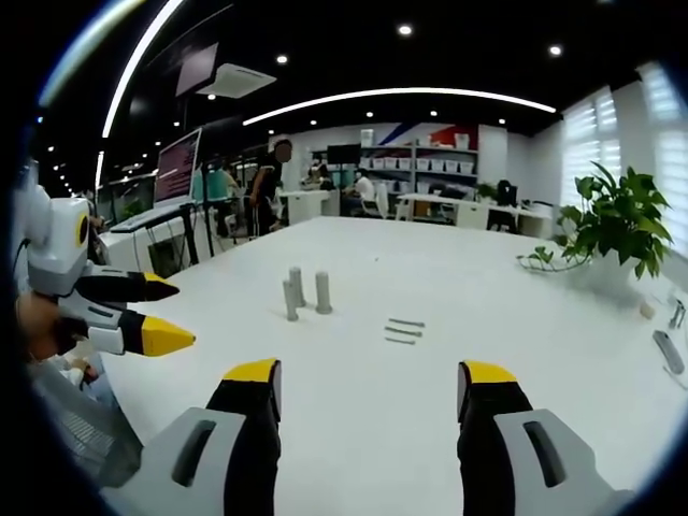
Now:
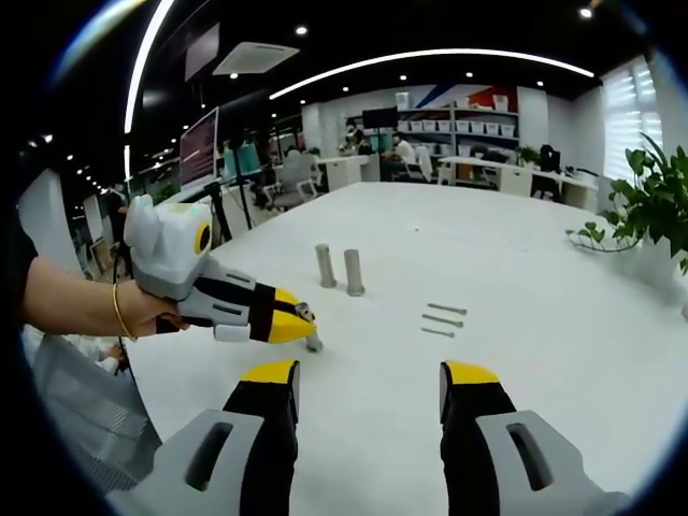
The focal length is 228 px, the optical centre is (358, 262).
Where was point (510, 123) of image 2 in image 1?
[469, 160]
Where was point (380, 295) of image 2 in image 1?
[346, 312]
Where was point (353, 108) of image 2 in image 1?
[318, 142]
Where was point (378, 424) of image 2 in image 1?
[357, 415]
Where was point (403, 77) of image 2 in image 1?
[370, 114]
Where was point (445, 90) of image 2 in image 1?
[409, 128]
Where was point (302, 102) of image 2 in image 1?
[270, 132]
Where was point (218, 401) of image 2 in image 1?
[199, 402]
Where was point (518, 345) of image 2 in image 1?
[473, 348]
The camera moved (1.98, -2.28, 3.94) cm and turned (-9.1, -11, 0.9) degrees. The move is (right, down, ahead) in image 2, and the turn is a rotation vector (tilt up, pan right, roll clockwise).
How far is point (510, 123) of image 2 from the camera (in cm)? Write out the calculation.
In image 1: (469, 160)
Lens distortion: too large to triangulate
Depth ≈ 331.5 cm
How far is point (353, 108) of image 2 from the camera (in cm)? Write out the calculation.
In image 1: (318, 142)
Lens distortion: too large to triangulate
Depth ≈ 483.6 cm
